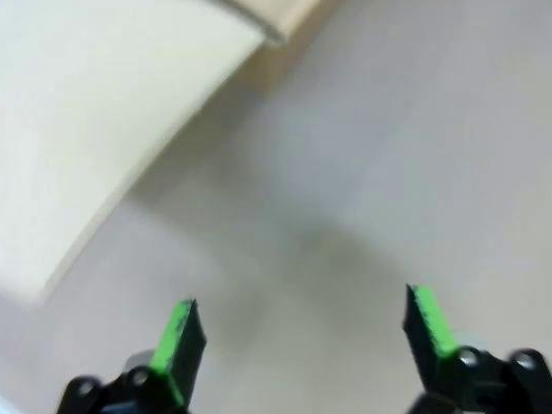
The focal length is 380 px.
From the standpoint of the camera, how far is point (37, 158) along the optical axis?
0.120 m

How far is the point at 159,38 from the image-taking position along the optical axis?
127 mm

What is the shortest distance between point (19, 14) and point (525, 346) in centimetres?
40.4

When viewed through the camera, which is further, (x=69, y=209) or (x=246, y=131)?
(x=246, y=131)

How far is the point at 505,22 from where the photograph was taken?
0.766 ft

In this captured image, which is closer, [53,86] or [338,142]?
[53,86]

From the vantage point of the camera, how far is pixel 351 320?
24.9 cm

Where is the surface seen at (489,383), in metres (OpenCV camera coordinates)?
(0.056, 0.047, 0.081)

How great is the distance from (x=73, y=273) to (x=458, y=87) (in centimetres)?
30.6

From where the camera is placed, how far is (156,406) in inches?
3.37

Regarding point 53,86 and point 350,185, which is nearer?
point 53,86

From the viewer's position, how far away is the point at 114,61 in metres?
0.125

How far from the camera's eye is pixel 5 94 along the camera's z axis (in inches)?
4.85

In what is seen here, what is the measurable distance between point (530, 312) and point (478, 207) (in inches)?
4.24

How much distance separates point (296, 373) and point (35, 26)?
261mm

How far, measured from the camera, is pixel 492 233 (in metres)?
0.245

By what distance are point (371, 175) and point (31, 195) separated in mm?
196

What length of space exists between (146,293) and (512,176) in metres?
0.277

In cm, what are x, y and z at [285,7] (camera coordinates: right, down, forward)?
(0.3, -7.6, 13.0)

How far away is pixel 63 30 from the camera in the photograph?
0.125m

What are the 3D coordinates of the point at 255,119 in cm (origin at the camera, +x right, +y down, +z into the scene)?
(-1.3, -5.6, 23.6)
